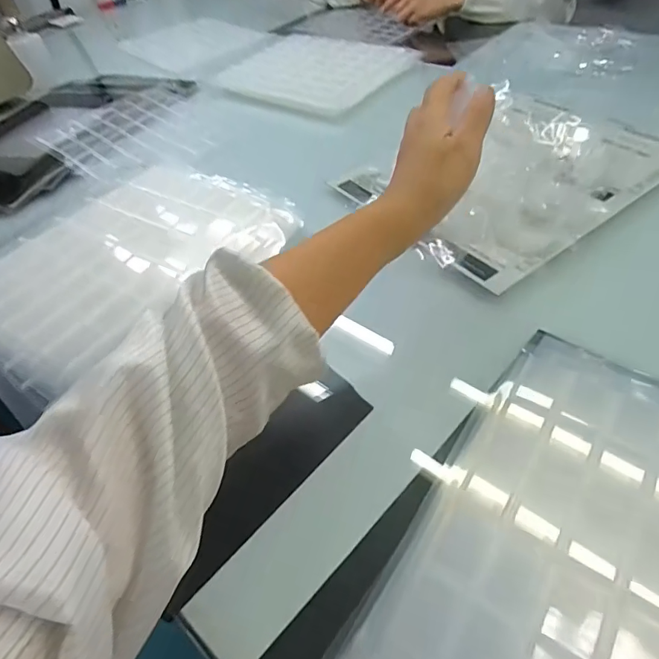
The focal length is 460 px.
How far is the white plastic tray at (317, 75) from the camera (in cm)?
79.7
